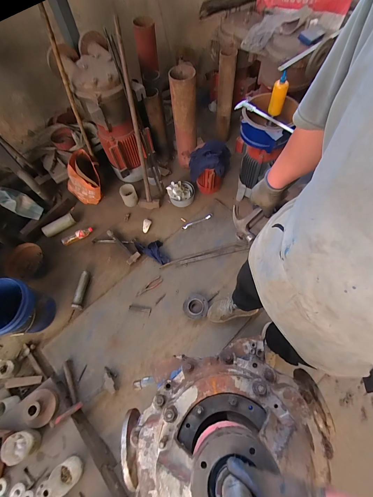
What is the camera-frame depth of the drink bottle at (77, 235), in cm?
163.1
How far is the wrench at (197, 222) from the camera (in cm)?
165.7
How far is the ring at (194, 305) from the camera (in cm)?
139.0
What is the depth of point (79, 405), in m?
1.160
